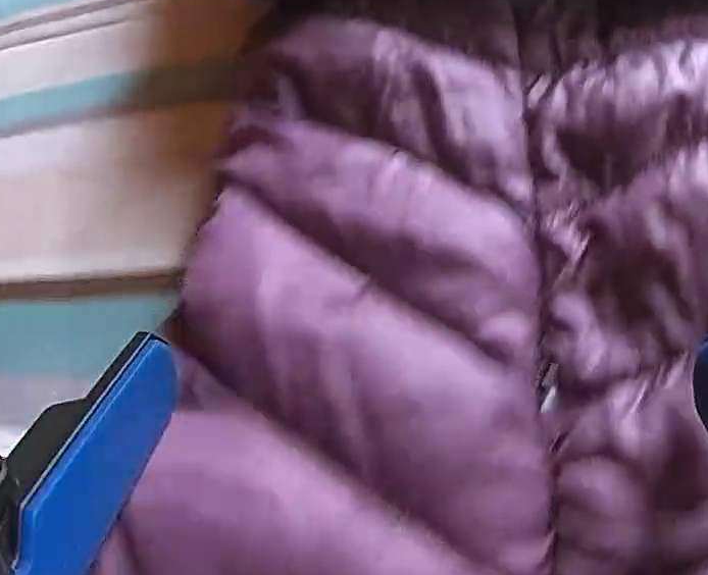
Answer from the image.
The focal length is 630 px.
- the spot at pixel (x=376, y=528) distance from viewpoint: 10 cm
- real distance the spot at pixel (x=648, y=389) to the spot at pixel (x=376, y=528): 6 cm
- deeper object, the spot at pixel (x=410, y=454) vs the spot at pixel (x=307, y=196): The spot at pixel (x=307, y=196)
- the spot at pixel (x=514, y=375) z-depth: 12 cm
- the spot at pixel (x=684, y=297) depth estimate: 12 cm
